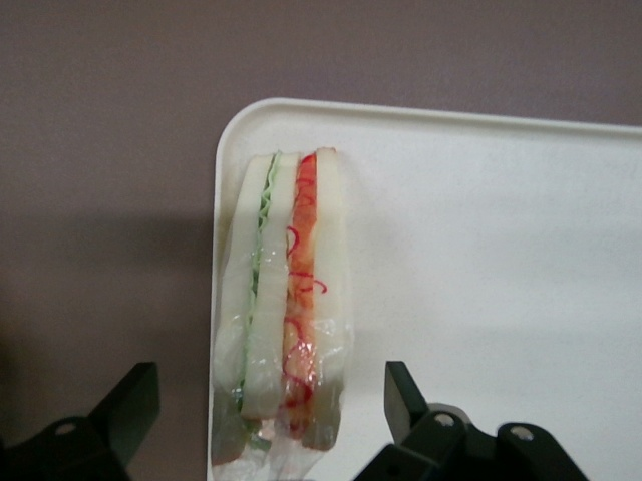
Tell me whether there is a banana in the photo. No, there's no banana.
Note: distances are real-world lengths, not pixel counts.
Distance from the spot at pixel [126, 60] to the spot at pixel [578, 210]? about 27.0 cm
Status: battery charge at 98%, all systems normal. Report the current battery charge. The battery charge is at 98%.
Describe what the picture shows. A wrapped sandwich with green and red fillings lies on a white tray on a brownish surface, with two black gripper fingers at the bottom edge.
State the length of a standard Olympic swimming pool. A standard Olympic swimming pool is 50 meters long.
